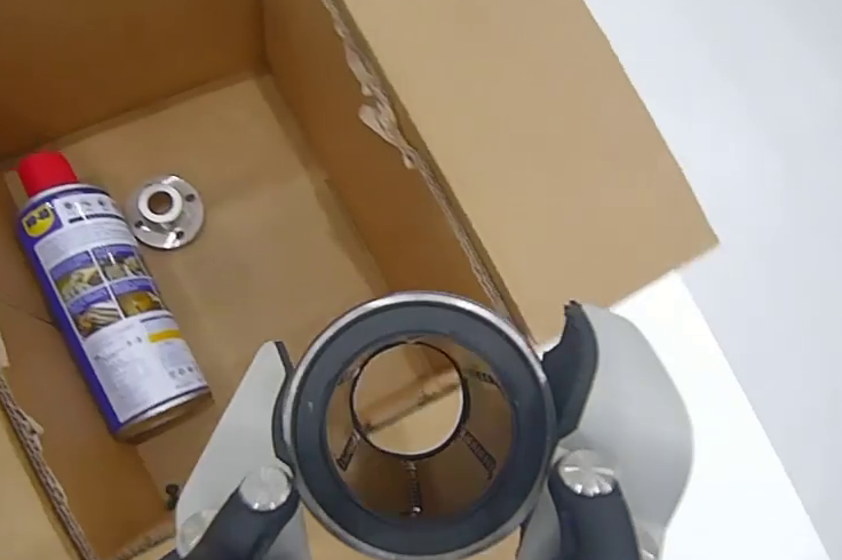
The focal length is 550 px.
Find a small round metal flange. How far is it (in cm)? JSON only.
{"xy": [166, 212], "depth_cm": 39.9}
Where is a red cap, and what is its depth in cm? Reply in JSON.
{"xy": [47, 173], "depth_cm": 35.1}
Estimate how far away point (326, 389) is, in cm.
10.7
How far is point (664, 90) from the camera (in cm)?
136.0
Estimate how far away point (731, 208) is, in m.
1.334
